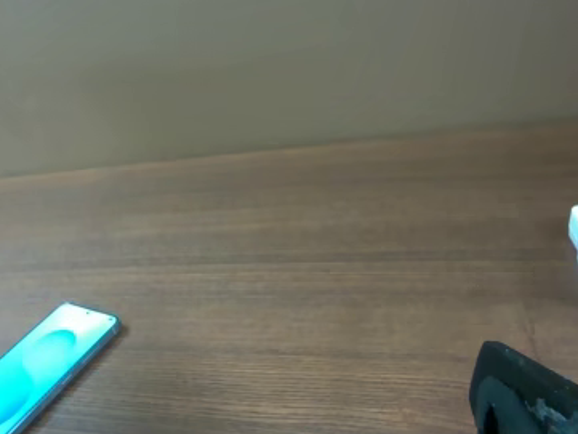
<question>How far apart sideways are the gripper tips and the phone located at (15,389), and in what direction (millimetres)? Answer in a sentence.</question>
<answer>Laterally, the phone located at (15,389) lies away from the gripper tips by 142 mm to the left.</answer>
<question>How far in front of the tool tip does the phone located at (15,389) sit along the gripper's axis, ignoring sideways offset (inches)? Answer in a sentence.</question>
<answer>The approach-axis offset between the TCP and the phone located at (15,389) is 7.3 in.</answer>
